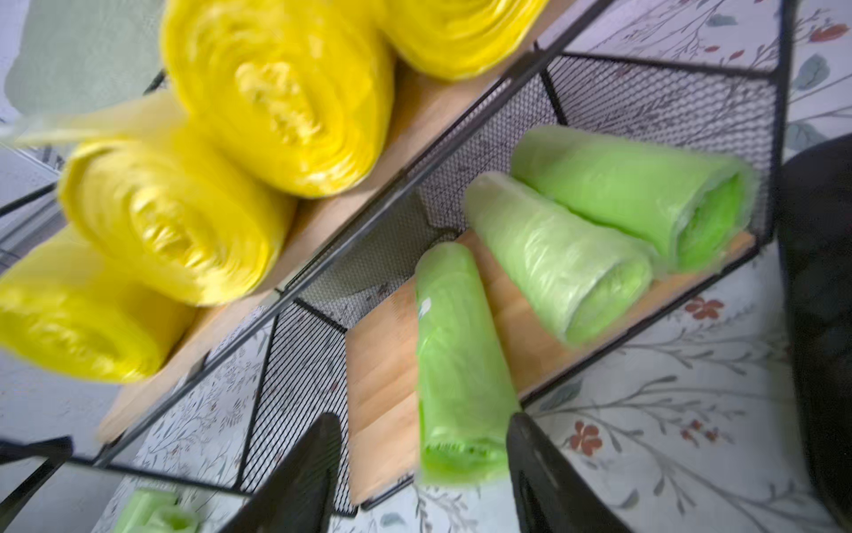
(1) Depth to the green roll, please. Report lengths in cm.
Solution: Looking through the camera, the green roll is about 15.9 centimetres away.
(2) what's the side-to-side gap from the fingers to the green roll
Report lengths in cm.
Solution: Compared with the fingertips, the green roll sits off to the side by 2.0 centimetres right.
